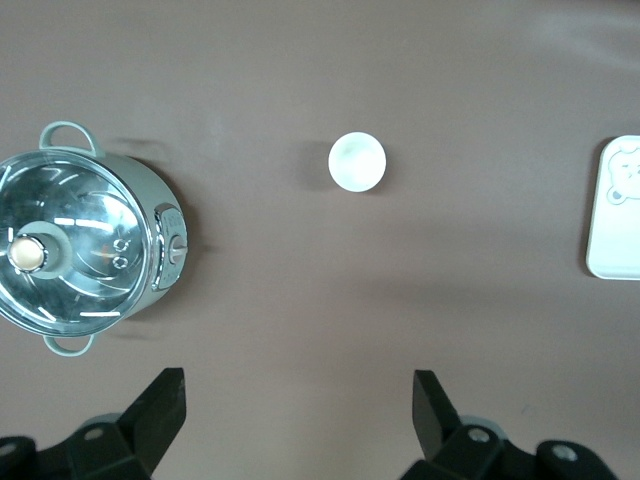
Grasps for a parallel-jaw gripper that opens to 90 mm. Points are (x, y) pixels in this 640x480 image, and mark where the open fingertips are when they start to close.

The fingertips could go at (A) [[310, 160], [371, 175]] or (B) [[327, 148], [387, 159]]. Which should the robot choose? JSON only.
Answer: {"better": "B", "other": "finger_hits_object"}

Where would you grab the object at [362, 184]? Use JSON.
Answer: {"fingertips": [[334, 140], [376, 187]]}

